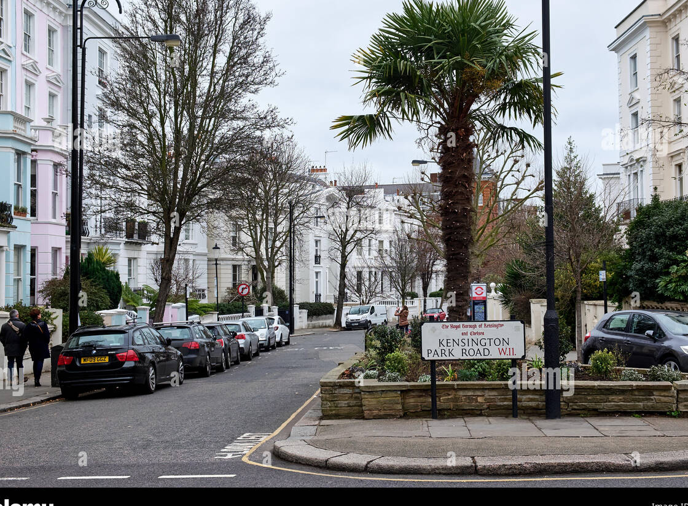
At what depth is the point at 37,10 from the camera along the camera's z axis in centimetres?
3445

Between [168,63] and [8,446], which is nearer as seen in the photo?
[8,446]

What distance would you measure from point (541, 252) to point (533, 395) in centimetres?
1898

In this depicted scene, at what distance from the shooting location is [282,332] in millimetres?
39286

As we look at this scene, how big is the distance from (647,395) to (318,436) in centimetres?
455

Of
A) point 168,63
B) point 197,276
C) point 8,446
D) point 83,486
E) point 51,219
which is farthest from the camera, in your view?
point 197,276

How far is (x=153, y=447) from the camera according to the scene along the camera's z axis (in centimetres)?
977

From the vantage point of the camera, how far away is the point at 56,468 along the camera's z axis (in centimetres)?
848

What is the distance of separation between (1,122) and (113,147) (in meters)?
4.13

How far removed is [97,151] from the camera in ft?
96.7

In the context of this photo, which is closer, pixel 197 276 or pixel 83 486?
pixel 83 486

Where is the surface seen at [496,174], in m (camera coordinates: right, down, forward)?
(5.79, -2.99, 28.85)

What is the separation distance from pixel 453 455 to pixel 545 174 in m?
4.34

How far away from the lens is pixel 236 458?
8.92m

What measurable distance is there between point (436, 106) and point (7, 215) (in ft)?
64.8

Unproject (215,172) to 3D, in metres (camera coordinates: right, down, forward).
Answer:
(-4.84, -3.03, 28.98)

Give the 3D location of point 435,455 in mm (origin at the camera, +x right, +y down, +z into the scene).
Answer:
(968, 2153, 8103)

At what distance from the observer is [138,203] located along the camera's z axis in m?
32.2

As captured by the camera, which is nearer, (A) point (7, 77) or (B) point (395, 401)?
(B) point (395, 401)

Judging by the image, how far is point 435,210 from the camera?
16660 mm

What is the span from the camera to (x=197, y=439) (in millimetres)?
10363

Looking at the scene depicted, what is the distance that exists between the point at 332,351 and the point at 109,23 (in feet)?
77.4

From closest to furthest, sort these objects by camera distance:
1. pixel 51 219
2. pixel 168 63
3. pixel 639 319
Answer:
pixel 639 319, pixel 168 63, pixel 51 219
